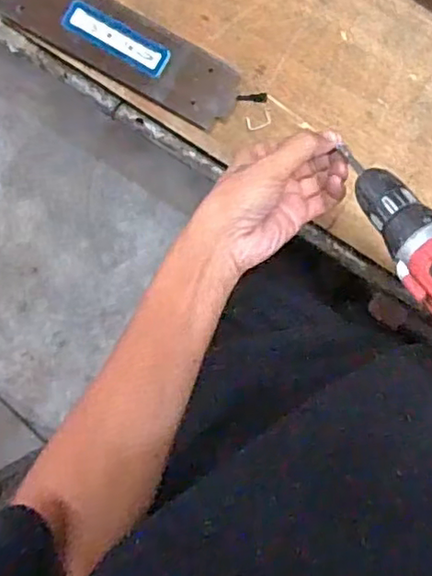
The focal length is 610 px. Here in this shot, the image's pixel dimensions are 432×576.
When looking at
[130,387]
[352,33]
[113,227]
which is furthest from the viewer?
[113,227]

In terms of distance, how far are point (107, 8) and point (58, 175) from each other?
0.874 m

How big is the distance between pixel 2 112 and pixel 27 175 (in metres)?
0.156

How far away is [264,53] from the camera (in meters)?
0.623

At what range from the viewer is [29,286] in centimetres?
151.0

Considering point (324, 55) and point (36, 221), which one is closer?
point (324, 55)

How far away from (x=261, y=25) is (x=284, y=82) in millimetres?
67

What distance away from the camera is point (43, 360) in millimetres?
1535

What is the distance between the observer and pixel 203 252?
45.6 centimetres

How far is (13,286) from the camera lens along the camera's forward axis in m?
1.512

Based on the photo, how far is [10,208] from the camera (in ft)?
4.879

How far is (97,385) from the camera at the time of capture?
1.411 ft

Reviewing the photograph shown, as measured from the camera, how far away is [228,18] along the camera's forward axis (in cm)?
62.2

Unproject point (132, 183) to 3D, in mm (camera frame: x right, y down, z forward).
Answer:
(-192, -250, 1444)

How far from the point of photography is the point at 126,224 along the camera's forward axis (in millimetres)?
1470

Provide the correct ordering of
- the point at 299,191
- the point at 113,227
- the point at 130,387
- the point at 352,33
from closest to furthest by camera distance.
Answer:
the point at 130,387 → the point at 299,191 → the point at 352,33 → the point at 113,227

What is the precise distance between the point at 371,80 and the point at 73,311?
1062mm

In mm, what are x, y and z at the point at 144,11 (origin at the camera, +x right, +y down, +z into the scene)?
(-79, -301, 637)

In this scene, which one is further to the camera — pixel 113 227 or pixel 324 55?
pixel 113 227

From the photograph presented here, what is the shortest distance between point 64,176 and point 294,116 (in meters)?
0.942

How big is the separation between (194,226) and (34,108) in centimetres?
112.2

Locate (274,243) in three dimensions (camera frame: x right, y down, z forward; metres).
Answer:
(0.046, -0.036, 0.477)
